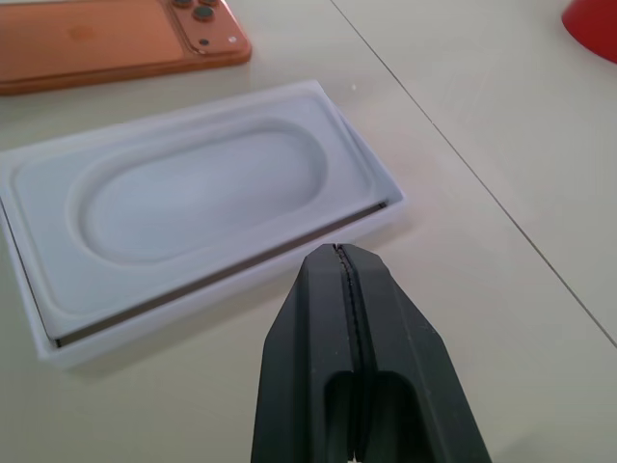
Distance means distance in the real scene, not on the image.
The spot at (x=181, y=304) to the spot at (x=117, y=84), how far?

0.164m.

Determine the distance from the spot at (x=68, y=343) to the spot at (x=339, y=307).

0.141m.

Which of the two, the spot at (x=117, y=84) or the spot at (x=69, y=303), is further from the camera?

The spot at (x=117, y=84).

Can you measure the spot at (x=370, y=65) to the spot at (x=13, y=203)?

0.264m.

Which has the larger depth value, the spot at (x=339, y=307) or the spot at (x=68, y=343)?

The spot at (x=68, y=343).

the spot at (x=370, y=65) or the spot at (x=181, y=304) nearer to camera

The spot at (x=181, y=304).

